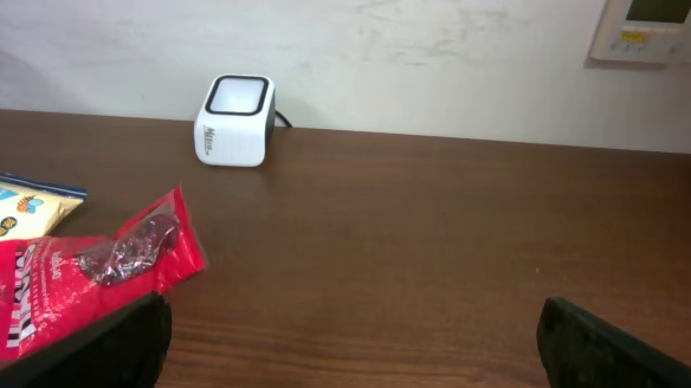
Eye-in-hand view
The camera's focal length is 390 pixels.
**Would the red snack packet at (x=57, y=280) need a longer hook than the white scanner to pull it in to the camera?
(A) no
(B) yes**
A

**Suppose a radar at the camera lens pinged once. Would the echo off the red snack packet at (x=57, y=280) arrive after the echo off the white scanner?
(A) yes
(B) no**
B

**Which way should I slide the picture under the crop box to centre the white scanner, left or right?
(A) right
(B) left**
A

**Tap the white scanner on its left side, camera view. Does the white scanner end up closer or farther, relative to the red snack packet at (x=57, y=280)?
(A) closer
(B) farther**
B

